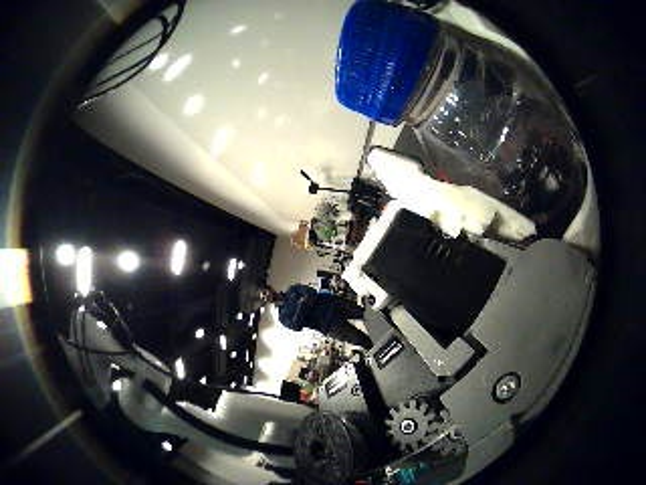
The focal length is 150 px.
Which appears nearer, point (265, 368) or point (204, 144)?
point (204, 144)

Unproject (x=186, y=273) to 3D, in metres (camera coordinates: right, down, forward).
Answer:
(-3.049, 0.781, 2.770)

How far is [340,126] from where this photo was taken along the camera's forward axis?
68.8 cm

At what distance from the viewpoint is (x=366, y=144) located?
78.5 centimetres

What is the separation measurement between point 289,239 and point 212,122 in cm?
602.9

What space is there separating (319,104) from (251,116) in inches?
16.05

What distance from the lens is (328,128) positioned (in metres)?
0.722

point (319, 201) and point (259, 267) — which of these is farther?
point (259, 267)

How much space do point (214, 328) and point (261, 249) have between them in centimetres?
330.4

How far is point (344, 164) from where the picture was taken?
102.6 centimetres

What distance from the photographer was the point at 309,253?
643.4 centimetres

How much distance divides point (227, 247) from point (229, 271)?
71.9cm

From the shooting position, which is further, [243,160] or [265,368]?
[265,368]

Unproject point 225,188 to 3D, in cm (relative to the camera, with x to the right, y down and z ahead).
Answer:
(-143.7, -75.4, 203.2)

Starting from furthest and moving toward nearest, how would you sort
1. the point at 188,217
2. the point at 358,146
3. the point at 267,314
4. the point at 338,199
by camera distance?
the point at 267,314
the point at 188,217
the point at 338,199
the point at 358,146

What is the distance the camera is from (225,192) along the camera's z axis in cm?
224.8

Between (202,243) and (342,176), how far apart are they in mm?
3701

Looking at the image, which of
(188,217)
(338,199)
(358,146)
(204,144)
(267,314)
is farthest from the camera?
(267,314)

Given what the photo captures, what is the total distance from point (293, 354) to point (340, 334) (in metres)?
5.739

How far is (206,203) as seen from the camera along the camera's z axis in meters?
3.138

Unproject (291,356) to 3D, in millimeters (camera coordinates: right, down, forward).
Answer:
(-1251, 4961, 5534)

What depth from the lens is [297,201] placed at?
1994 millimetres

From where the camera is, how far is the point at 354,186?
1135 mm
